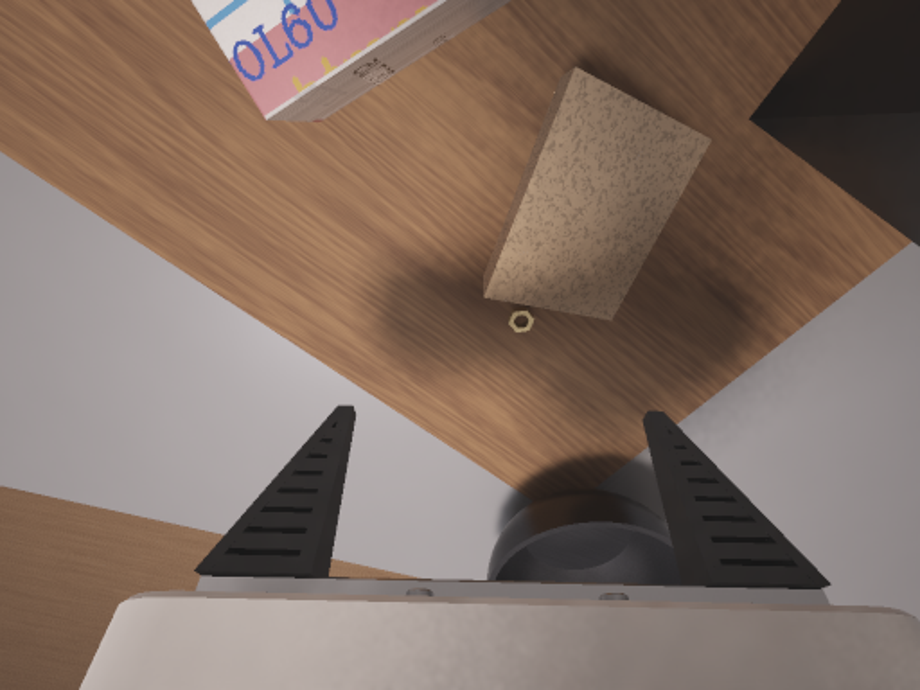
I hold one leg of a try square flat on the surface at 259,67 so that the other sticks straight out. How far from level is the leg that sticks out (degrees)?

90

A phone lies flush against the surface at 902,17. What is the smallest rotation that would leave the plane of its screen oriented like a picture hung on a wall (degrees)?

0

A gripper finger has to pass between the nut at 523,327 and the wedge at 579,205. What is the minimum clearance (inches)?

0.3

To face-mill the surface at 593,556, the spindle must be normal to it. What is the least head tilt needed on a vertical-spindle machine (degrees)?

1

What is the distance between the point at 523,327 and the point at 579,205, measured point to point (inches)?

2.2

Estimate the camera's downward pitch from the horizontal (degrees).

64

